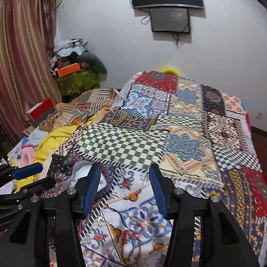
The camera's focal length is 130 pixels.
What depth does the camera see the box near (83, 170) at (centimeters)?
Its depth is about 28.0 centimeters.
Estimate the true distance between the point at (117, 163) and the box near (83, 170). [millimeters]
Roughly 86 millimeters in a straight line.
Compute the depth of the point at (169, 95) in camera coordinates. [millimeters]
Roughly 629 millimeters from the viewpoint.
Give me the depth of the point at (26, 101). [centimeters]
Approximately 120.1 centimeters.
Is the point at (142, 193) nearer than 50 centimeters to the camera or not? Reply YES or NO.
YES.
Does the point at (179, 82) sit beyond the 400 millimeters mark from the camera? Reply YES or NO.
YES.
